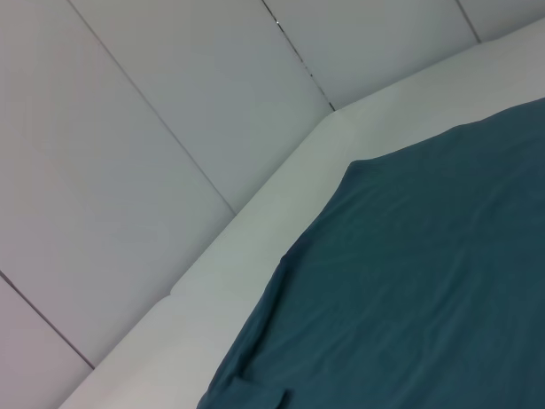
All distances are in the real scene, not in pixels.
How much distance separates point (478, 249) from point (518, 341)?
0.122m

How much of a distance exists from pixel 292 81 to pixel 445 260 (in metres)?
0.808

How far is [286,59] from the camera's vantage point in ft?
3.948

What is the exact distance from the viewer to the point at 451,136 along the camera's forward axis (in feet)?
2.259

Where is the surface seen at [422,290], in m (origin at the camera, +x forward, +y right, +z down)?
(0.462, 0.129, 0.074)

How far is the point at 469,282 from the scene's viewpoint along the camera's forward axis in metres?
0.433

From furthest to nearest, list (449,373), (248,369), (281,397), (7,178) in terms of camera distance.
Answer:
(7,178) → (248,369) → (281,397) → (449,373)

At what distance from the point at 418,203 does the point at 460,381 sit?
0.275 meters

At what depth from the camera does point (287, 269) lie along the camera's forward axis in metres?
0.663

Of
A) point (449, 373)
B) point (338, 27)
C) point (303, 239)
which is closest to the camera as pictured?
point (449, 373)

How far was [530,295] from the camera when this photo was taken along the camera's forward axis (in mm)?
379

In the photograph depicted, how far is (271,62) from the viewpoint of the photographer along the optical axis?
1178 mm

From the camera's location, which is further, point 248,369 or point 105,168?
point 105,168

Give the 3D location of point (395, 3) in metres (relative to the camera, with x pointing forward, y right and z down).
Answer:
(0.999, 0.228, -0.371)

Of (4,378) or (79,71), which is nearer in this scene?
(4,378)

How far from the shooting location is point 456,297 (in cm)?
42.6

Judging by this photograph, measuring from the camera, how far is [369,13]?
3.424 feet

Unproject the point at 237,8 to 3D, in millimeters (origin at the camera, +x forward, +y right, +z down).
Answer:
(1134, -72, -411)

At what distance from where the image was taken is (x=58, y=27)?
900mm

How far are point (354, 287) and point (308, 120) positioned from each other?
2.443ft

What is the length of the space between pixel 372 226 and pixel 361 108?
1.779 ft

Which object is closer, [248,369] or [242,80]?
[248,369]

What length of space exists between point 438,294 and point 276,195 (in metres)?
0.571
